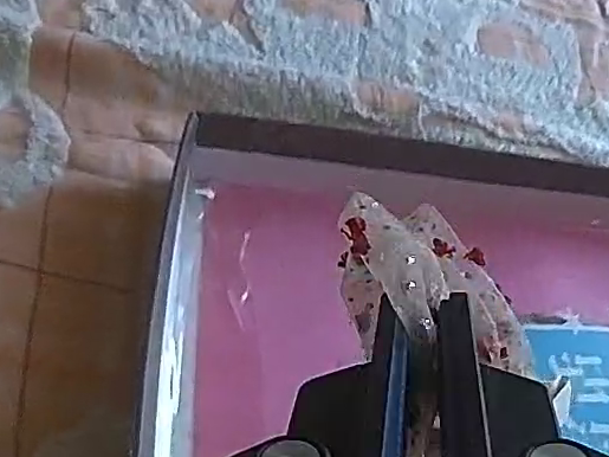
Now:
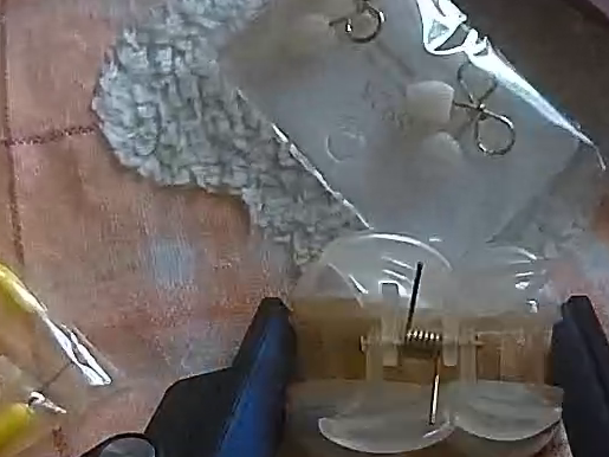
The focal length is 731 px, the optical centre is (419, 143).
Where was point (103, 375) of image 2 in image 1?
out of view
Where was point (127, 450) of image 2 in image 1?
on the gripper
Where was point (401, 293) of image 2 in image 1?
out of view
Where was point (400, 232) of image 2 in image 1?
out of view
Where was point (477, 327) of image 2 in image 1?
out of view
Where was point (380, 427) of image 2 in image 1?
out of view
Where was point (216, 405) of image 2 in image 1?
on the gripper
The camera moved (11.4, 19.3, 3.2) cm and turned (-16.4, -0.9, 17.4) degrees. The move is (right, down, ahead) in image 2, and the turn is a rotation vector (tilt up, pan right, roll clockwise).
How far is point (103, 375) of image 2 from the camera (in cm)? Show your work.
Same point in image 1: out of view, so can't triangulate
Depth ≈ 11.1 cm
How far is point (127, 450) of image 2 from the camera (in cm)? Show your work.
Same point in image 1: it moves with the camera, so can't triangulate
Depth ≈ 7.4 cm
